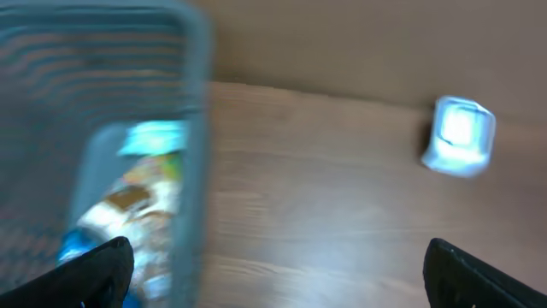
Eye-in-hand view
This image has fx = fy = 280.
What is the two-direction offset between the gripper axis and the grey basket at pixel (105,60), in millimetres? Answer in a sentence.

It needs 255 millimetres to the left and 18 millimetres up.

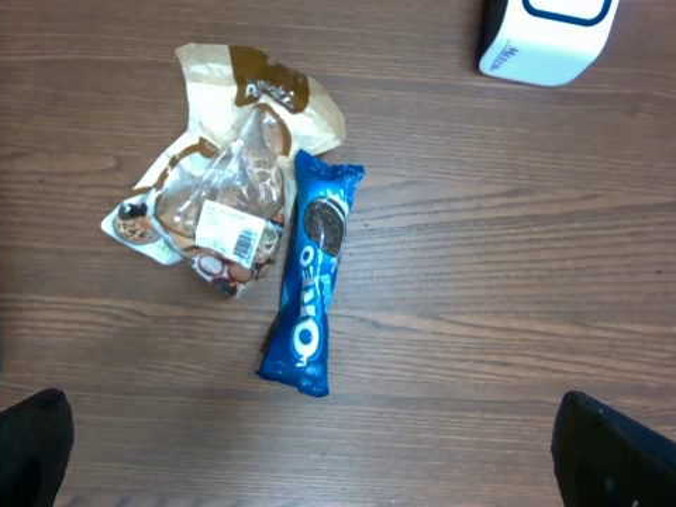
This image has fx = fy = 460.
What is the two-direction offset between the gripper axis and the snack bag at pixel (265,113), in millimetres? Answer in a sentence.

It needs 33 millimetres to the left and 12 millimetres up.

